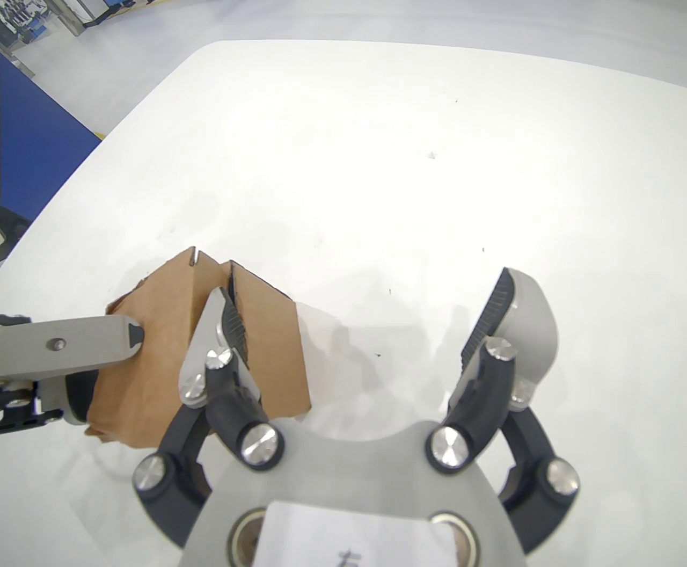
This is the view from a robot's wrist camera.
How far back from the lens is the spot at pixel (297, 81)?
Looking through the camera, the spot at pixel (297, 81) is about 0.343 m away.

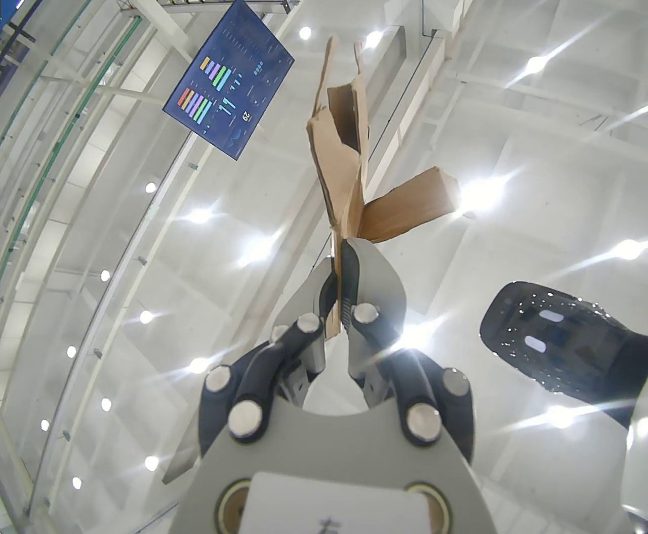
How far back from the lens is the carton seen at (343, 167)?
Looking through the camera, the carton seen at (343, 167) is about 0.117 m away.

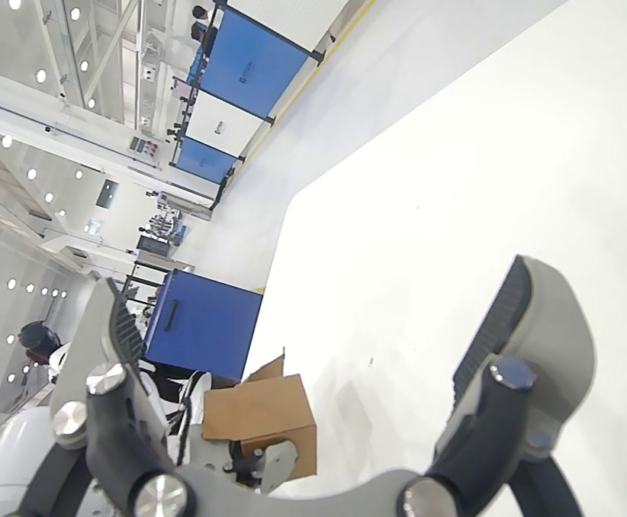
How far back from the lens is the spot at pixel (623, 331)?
Looking through the camera, the spot at pixel (623, 331) is about 0.251 m away.

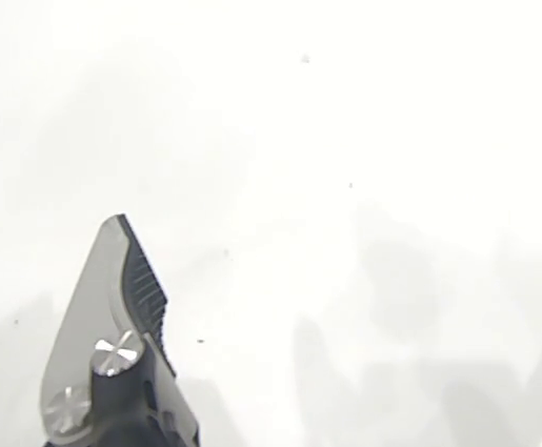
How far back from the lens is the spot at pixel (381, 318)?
Looking through the camera, the spot at pixel (381, 318) is about 0.240 m away.

